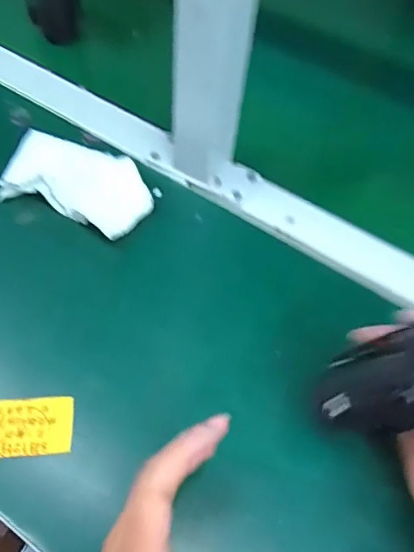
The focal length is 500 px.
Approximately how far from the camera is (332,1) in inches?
26.48

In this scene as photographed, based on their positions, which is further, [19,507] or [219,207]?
[219,207]

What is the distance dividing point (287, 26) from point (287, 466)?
549 mm

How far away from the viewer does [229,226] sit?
0.432 metres

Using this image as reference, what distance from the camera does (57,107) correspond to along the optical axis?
0.519m

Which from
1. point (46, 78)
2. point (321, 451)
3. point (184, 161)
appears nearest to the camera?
point (321, 451)

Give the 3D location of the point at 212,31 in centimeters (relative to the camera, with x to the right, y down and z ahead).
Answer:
(0.1, -15.6, 34.8)

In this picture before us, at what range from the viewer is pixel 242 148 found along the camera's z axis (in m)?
0.722

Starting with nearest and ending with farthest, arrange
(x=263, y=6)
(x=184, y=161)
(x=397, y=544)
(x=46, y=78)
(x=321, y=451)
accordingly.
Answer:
(x=397, y=544) < (x=321, y=451) < (x=184, y=161) < (x=46, y=78) < (x=263, y=6)

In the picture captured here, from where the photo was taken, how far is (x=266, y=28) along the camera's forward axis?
66.9cm

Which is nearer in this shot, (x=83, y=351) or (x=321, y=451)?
(x=321, y=451)

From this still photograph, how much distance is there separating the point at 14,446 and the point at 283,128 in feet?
1.825

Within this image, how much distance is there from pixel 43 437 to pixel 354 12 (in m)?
0.624

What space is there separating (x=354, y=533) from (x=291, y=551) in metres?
0.043

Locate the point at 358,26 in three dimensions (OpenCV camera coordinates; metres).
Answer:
(0.181, -0.301, 0.676)

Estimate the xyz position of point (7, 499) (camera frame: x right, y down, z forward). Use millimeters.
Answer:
(-137, 154, 314)

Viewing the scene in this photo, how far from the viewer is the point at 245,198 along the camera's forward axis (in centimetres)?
44.1

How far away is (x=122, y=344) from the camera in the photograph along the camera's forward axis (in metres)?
0.399

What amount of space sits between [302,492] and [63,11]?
512 mm

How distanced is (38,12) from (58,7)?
0.083 feet

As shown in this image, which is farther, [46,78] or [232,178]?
[46,78]

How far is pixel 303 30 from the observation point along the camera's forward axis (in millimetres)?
674

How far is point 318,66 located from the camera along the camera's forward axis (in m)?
0.688
